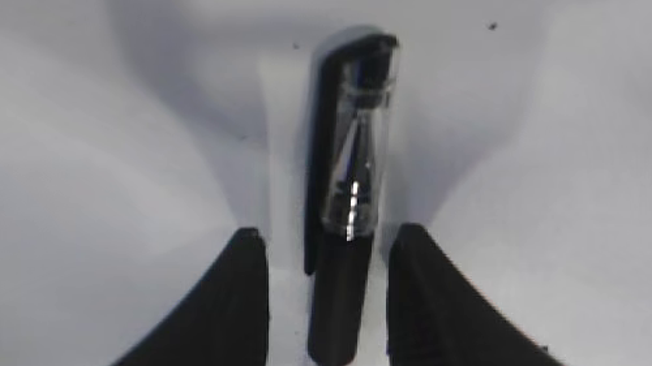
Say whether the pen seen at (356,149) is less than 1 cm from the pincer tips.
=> No.
